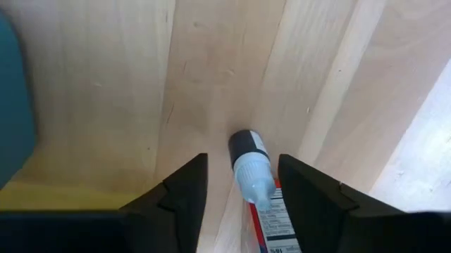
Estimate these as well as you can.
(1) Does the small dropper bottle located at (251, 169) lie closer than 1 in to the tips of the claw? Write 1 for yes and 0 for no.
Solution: 1
